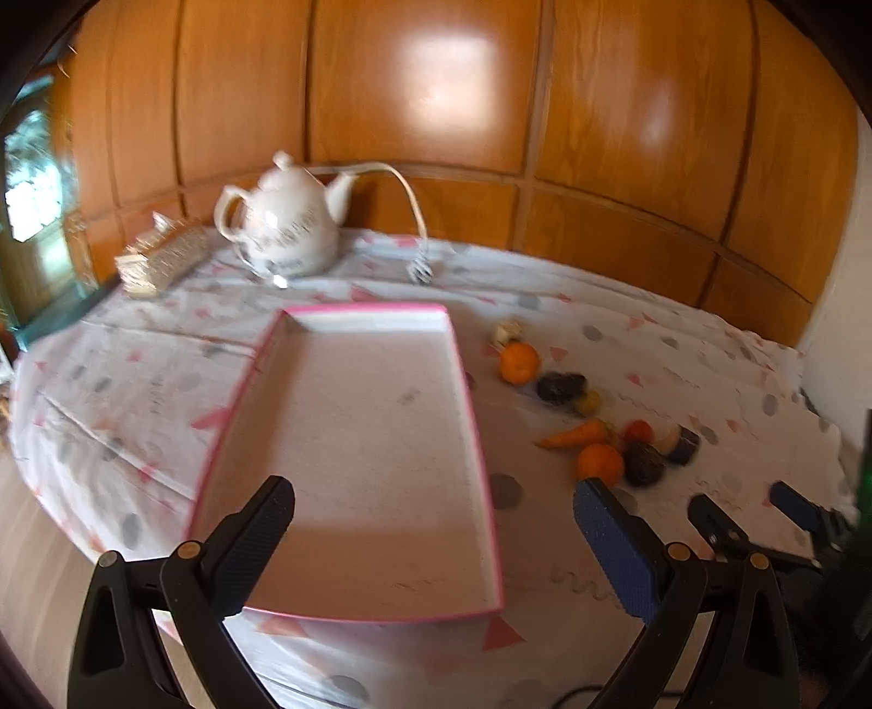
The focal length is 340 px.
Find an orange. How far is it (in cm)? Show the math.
Location: (519, 360)
Opposite edges: (519, 342), (519, 385)
Size in pixels = 385 - 342 = 43 px
True size ≈ 4.0 cm
Distance = focal length · true size / size in pixels = 340 · 4.0 / 43 = 31.6 cm
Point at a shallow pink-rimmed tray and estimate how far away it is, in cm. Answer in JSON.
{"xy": [352, 400], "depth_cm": 28.4}
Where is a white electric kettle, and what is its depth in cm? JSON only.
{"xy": [289, 232], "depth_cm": 40.8}
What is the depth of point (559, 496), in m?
0.230
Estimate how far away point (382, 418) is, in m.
0.271
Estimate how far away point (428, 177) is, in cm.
47.6
